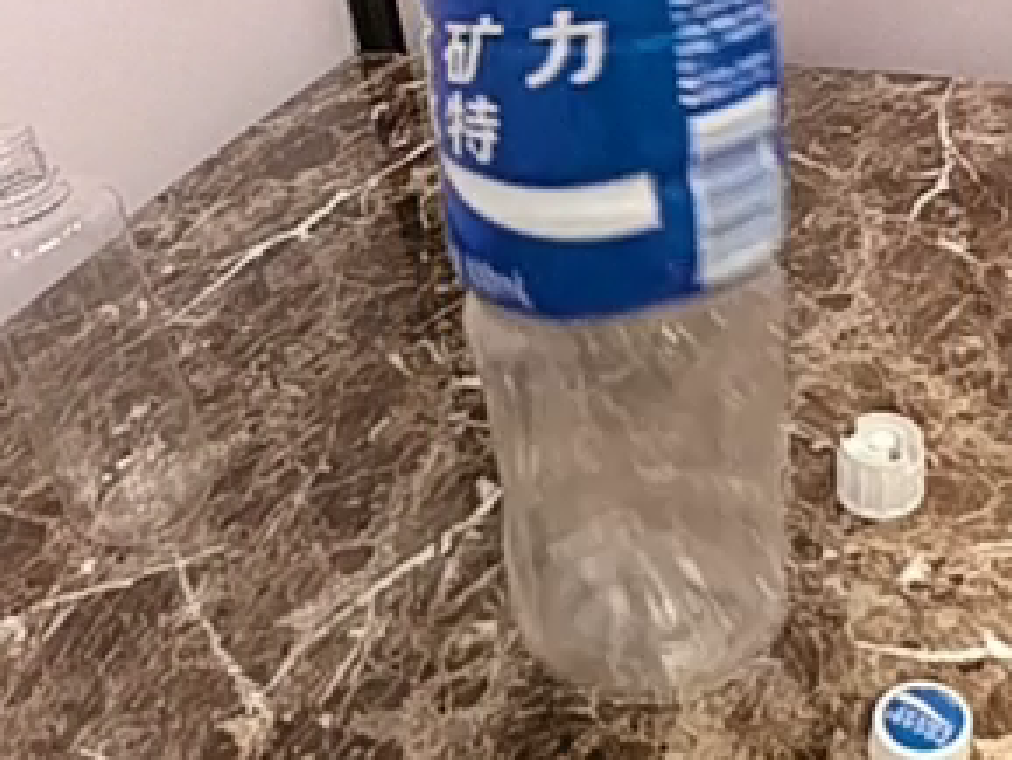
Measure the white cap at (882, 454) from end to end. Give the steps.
Real size: about 3.8 cm
Opposite edges: (882, 415), (882, 520)
Apparent size = 520 - 415 = 105 px
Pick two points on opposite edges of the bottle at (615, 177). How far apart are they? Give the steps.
Real size: about 5.5 cm
Opposite edges: (446, 187), (782, 168)
Apparent size = sqrt((782 - 446)^2 + (187 - 168)^2) = 337 px
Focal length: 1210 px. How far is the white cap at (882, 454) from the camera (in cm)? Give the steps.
Depth = focal length * real size / apparent size = 1210 * 3.8 / 105 = 43.8 cm
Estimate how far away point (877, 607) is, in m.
0.392
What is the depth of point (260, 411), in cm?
53.5
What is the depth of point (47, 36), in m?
0.681
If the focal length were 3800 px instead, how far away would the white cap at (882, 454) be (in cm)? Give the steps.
Depth = focal length * real size / apparent size = 3800 * 3.8 / 105 = 137.5 cm
